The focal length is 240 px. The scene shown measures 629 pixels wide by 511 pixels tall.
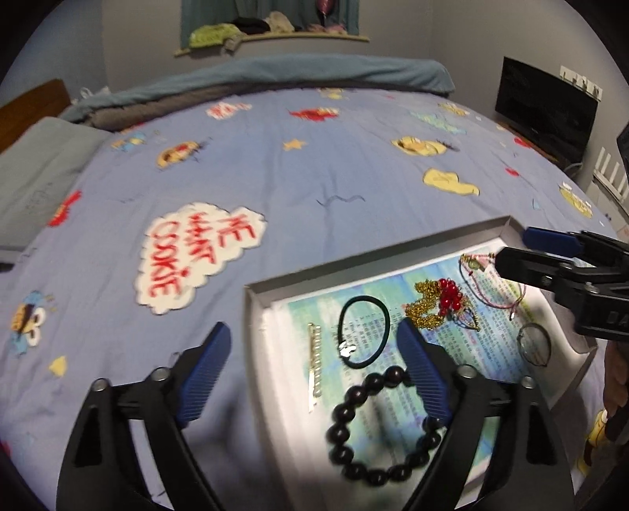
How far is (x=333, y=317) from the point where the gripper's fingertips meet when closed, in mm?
62

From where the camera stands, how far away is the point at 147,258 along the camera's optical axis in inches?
8.95

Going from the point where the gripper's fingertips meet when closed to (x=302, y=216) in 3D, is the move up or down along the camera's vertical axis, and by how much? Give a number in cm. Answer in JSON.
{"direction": "up", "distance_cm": 8.3}

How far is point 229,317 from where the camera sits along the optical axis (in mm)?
189

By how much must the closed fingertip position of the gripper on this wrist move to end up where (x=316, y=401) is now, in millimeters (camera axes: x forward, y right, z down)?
(15, 2, 63)

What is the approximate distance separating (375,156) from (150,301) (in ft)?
1.243

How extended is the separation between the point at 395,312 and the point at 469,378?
0.125 metres

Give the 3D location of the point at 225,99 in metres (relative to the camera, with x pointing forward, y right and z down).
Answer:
(0.702, -0.327, -0.588)

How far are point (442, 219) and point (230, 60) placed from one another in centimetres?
205.4

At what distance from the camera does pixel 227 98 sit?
711 millimetres

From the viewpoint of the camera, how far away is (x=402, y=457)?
4.39 inches

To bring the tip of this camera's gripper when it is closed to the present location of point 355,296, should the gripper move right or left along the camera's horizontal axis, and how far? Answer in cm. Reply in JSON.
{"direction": "right", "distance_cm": 3.5}

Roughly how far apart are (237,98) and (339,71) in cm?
43.3

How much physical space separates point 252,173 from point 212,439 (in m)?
0.333

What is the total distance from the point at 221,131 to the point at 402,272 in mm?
508

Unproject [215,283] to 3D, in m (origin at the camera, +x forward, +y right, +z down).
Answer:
(0.210, -0.091, 0.022)

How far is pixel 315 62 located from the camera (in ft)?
2.468

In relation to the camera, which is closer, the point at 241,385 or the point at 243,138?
the point at 241,385

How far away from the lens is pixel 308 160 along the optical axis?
36.1 cm

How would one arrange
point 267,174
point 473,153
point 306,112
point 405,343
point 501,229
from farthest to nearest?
1. point 306,112
2. point 473,153
3. point 267,174
4. point 501,229
5. point 405,343

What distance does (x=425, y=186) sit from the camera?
1.007 feet

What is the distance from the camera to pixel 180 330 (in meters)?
0.178

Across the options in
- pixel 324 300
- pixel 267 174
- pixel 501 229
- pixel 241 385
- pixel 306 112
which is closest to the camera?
pixel 241 385

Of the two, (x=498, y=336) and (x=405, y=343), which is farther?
(x=498, y=336)

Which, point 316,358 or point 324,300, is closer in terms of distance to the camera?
point 316,358

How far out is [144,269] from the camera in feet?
0.712

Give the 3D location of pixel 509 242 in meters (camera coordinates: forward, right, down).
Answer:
(0.218, 0.232, -0.020)
